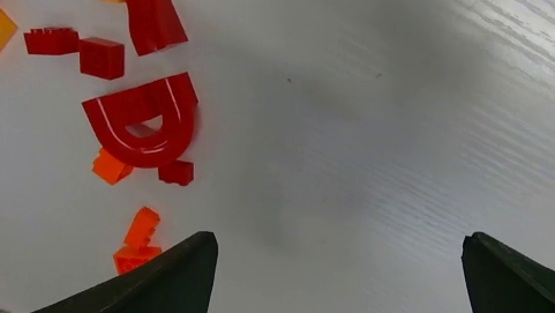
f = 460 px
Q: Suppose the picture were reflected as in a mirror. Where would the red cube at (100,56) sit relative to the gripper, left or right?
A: right
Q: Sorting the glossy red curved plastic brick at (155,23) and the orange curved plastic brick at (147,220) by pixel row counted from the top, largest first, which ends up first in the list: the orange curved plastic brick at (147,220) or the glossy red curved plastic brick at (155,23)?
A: the orange curved plastic brick
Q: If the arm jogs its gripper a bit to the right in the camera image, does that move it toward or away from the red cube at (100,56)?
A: away from
